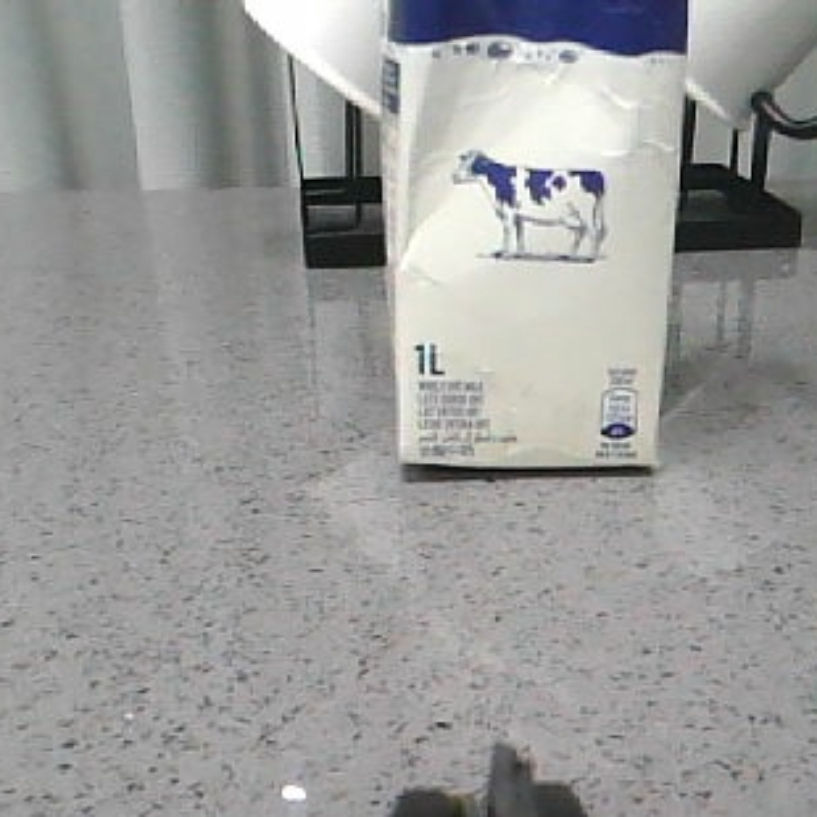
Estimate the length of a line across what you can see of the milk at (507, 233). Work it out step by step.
Physical size ≈ 7.1 cm
Endpoints: (388, 233), (670, 233)
Apparent size = 670 - 388 = 282 px
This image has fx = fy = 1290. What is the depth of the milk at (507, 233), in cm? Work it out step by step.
Depth = focal length * physical size / apparent size = 1290 * 7.1 / 282 = 32.5 cm
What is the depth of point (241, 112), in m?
0.72
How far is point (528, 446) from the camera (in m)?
0.35
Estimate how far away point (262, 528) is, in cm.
33.6
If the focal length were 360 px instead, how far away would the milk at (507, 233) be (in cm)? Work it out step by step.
Depth = focal length * physical size / apparent size = 360 * 7.1 / 282 = 9.1 cm
